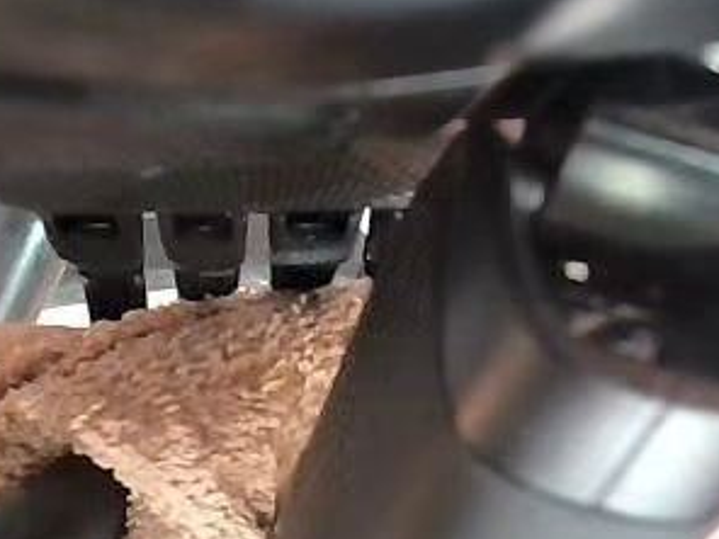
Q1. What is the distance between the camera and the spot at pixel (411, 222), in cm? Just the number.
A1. 6.7

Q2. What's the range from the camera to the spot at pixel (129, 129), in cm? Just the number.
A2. 5.9

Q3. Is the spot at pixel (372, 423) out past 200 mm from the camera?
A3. nope

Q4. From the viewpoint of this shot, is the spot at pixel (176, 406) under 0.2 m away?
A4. yep

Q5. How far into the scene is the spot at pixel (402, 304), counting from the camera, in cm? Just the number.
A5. 6.5

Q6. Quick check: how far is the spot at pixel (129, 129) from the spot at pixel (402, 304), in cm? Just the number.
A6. 2.7

